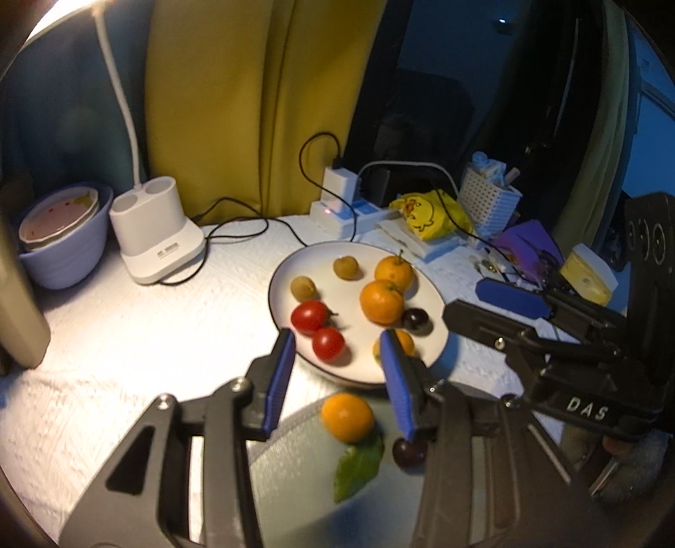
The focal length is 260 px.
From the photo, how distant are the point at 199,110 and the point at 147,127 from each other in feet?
0.226

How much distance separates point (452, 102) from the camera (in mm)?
443

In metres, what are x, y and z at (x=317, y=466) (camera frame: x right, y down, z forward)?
(-0.013, 0.133, 0.141)

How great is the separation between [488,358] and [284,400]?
0.253 metres

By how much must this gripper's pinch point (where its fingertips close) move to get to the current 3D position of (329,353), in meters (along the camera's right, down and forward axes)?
(-0.005, 0.028, 0.065)

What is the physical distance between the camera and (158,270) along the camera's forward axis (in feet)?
0.741

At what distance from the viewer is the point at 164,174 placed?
0.252 meters

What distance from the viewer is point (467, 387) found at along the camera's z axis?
20.9 cm

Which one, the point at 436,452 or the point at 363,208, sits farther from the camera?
the point at 363,208

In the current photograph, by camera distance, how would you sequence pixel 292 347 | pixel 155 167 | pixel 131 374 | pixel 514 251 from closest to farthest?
pixel 292 347 < pixel 131 374 < pixel 155 167 < pixel 514 251

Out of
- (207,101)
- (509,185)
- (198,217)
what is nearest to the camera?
(207,101)

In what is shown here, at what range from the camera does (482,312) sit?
117 mm

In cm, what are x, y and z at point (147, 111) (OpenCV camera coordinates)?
(-21.0, -18.0, 18.8)

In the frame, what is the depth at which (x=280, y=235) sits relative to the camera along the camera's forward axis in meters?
0.343

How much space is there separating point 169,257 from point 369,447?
0.264 metres

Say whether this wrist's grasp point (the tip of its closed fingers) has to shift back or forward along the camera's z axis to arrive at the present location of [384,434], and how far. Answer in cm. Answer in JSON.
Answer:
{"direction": "forward", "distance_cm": 3.6}

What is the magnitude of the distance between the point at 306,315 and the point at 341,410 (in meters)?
0.085

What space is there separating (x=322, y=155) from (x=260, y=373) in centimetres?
31.3

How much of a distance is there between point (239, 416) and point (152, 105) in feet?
1.012

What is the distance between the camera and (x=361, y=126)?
381mm

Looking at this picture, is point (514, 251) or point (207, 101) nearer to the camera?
point (207, 101)

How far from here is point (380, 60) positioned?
0.305m

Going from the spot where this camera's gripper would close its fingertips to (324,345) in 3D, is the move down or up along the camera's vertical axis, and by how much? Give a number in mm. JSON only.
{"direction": "down", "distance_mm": 21}

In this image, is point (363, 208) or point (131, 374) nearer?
point (131, 374)

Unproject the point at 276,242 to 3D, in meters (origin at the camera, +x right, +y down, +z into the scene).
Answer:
(-0.077, -0.040, 0.329)

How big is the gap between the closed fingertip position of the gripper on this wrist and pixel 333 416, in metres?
0.061

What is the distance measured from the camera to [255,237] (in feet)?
1.075
